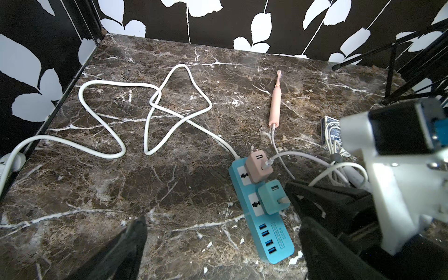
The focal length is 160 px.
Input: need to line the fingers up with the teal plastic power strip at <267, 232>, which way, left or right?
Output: right
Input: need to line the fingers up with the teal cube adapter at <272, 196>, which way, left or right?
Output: right
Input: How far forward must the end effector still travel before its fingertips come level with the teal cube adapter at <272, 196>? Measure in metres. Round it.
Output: approx. 0.11 metres
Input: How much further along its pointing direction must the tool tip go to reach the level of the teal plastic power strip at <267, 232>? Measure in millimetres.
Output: approx. 94 millimetres
